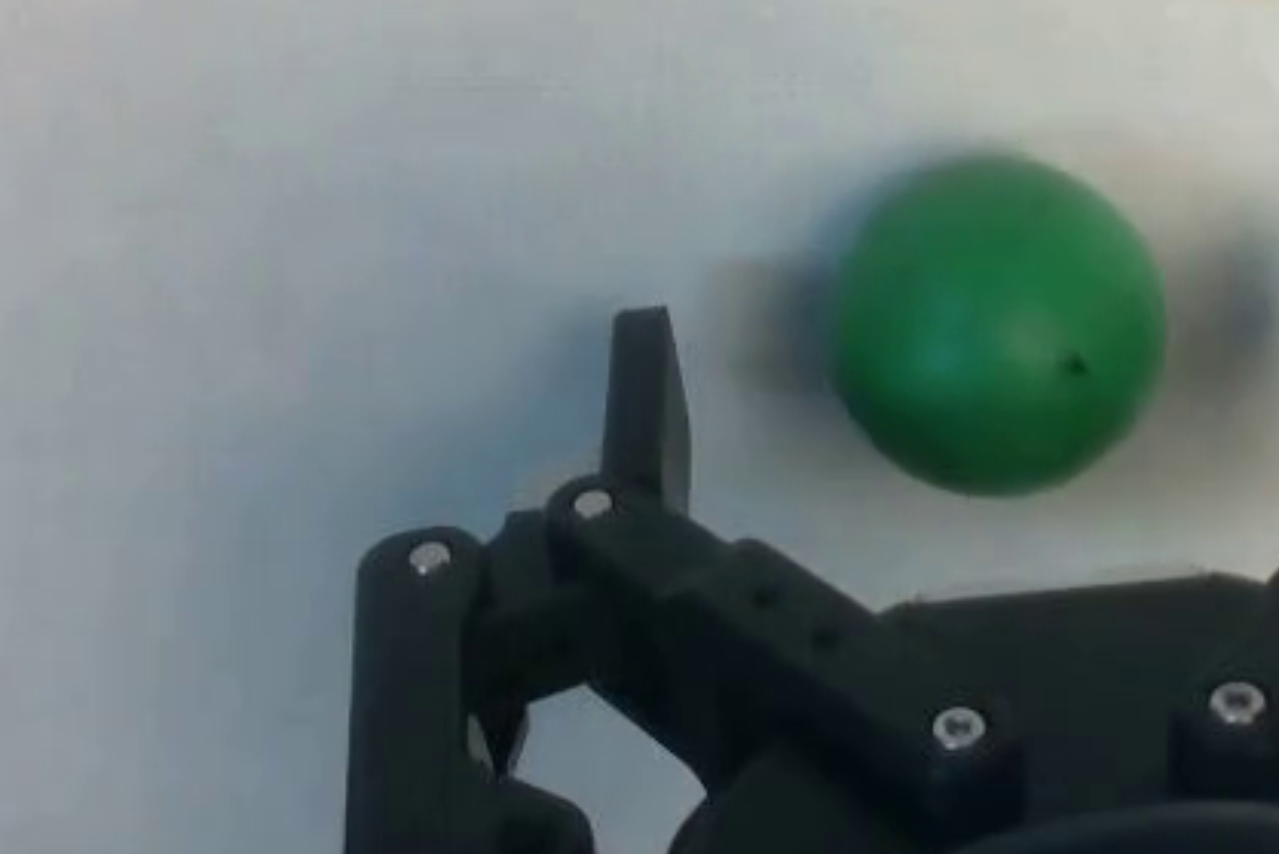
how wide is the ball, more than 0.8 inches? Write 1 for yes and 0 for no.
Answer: 1
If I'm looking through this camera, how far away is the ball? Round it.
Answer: ~9 inches
